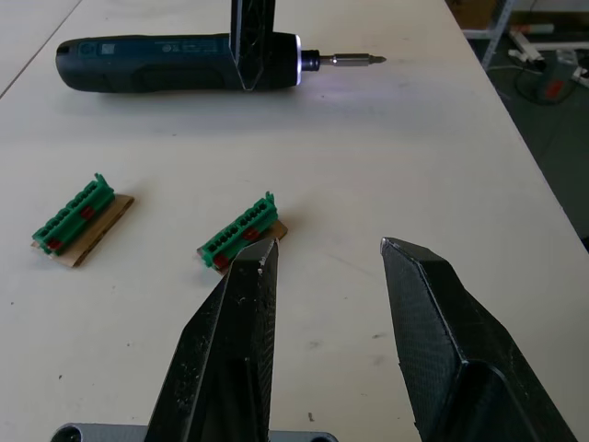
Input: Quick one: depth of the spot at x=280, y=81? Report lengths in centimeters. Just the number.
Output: 25.9
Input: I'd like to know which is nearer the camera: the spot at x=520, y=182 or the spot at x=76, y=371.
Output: spot at x=76, y=371
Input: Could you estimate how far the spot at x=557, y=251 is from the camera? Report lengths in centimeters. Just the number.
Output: 19.7
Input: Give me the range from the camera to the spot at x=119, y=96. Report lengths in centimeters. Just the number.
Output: 28.3
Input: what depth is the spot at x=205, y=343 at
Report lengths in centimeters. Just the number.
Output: 6.3
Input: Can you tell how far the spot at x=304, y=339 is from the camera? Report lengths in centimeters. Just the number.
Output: 16.6
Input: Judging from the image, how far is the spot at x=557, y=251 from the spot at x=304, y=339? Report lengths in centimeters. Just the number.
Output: 14.8
